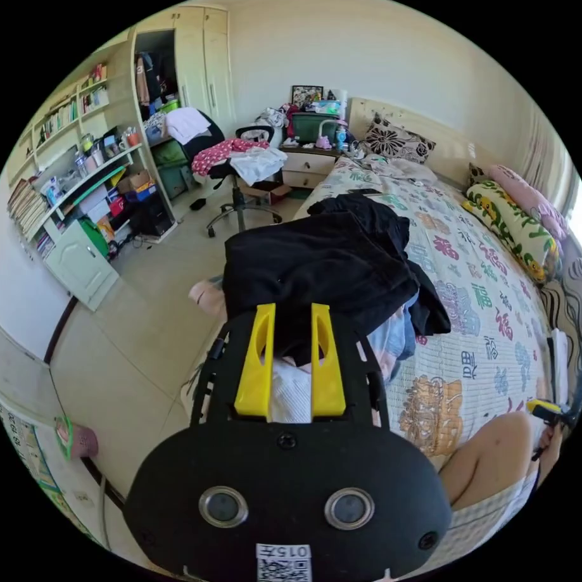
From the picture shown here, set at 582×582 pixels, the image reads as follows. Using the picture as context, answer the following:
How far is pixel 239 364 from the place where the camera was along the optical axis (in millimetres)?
76

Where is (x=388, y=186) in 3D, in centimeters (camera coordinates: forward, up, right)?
(94.0, 68.5, 62.6)

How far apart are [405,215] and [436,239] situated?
0.201m

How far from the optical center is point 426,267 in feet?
1.623

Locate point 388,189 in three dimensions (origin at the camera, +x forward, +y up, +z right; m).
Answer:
(0.912, 0.644, 0.604)

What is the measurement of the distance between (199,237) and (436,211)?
6.078 feet

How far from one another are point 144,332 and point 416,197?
2006 millimetres

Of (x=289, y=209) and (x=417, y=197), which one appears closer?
(x=417, y=197)

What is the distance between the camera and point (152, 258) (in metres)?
1.400

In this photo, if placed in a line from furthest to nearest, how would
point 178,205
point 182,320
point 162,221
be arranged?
point 178,205 > point 162,221 > point 182,320

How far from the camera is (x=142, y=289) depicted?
3.840ft

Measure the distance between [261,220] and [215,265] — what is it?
24.34 inches

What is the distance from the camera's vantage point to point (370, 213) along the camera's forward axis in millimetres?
495

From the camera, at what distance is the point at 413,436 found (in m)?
0.227

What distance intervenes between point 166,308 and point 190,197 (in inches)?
65.75

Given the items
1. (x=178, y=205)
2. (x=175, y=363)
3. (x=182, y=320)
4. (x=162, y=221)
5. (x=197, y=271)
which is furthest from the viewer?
(x=178, y=205)

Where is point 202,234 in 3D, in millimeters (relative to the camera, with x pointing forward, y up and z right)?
(1519, 538, -835)

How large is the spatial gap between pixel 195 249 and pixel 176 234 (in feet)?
1.560

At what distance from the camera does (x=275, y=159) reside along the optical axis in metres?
1.074

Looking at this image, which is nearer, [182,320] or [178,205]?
[182,320]

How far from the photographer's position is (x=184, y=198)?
189.8cm

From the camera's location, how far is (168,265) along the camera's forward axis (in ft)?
4.314

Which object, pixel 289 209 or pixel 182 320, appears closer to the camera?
pixel 182 320
